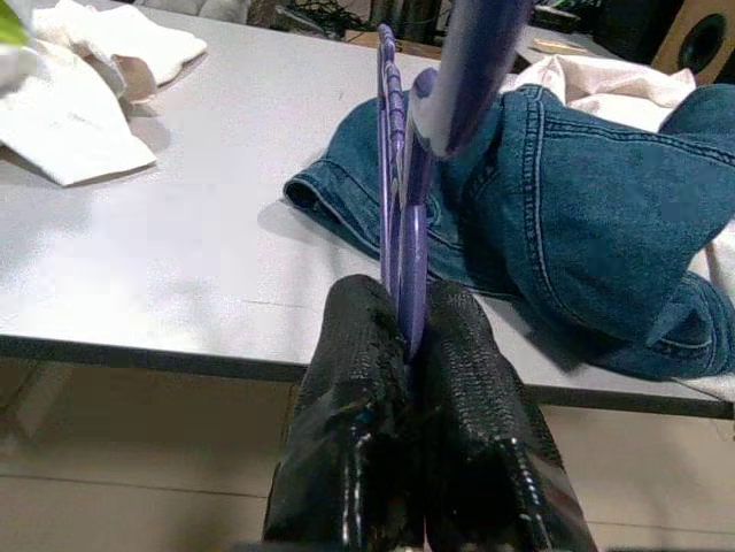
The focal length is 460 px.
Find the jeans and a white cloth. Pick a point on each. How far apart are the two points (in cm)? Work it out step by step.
Jeans: pixel (570, 212), depth ≈ 23.0 cm
White cloth: pixel (62, 121), depth ≈ 33.7 cm
Gap across the image ≈ 33.5 cm
Depth gap = 33.7 - 23.0 = 10.7 cm
Total distance = √(gap across the image² + depth gap²) = √(33.5² + 10.7²) = 35.2 cm
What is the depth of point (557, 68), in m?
0.485
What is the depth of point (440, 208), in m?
0.292
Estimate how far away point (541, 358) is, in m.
0.254
